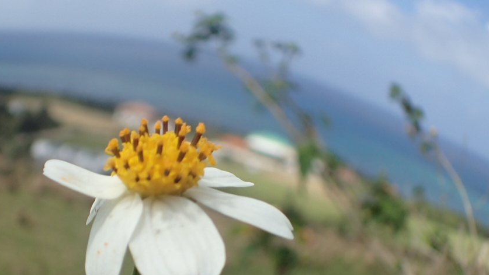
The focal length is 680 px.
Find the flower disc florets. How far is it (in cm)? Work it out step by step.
Location: (160, 157)
Edge pixels: (105, 165), (218, 147)
Size in the image = √((218 − 105)² + (165 − 147)²) = 114 px
Actual size ≈ 1.4 cm
Depth = focal length × actual size / size in the image = 680 × 1.4 / 114 = 8.4 cm
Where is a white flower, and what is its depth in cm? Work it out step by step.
Location: (160, 208)
Edge pixels: (44, 172), (288, 220)
Size in the image = √((288 − 44)² + (220 − 172)²) = 249 px
Actual size ≈ 2.9 cm
Depth = focal length × actual size / size in the image = 680 × 2.9 / 249 = 7.9 cm
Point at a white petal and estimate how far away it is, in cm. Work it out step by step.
Location: (243, 209)
Edge pixels: (187, 190), (292, 227)
Size in the image = √((292 − 187)² + (227 − 190)²) = 111 px
Actual size ≈ 1.3 cm
Depth = focal length × actual size / size in the image = 680 × 1.3 / 111 = 8.0 cm
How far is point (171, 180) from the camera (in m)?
0.080
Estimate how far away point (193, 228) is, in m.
0.077
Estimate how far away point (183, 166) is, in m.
0.080
